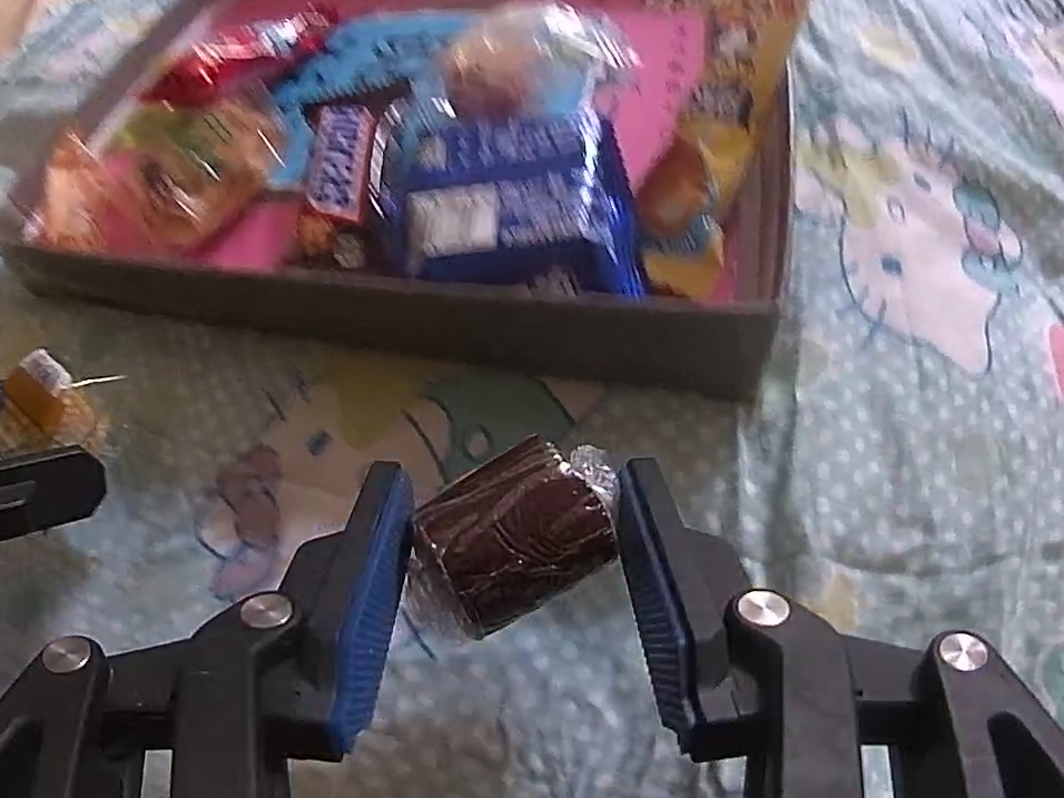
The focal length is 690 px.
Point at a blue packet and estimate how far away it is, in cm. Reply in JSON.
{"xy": [515, 200], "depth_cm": 17.8}
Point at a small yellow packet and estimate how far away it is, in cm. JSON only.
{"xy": [689, 190], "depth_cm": 17.5}
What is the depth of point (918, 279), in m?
0.18
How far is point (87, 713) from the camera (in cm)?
5.4
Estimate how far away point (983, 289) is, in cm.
17.5
